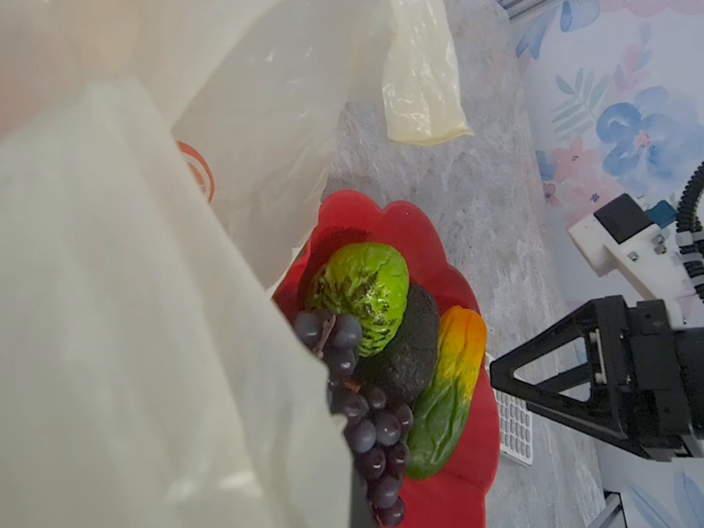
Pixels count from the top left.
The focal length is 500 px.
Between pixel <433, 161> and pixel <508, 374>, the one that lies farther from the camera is pixel <433, 161>.
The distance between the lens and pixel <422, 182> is 50.7 cm.
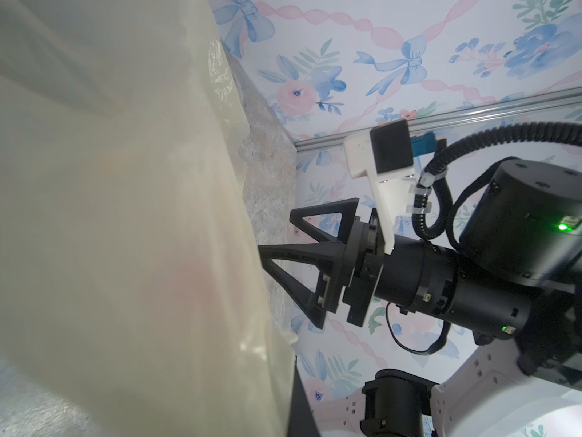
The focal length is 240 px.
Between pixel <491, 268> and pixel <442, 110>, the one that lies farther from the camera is pixel <442, 110>.
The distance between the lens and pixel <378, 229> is 20.7 cm.
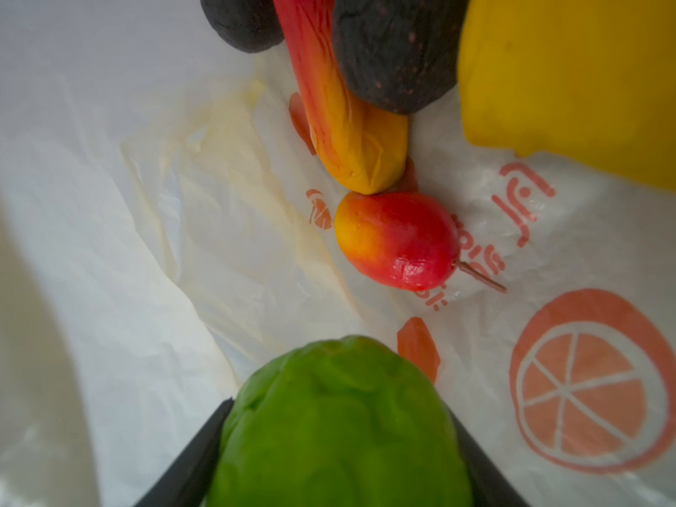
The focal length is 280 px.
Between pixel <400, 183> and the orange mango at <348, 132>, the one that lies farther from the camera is pixel <400, 183>.
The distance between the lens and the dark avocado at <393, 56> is 8.8 cm.
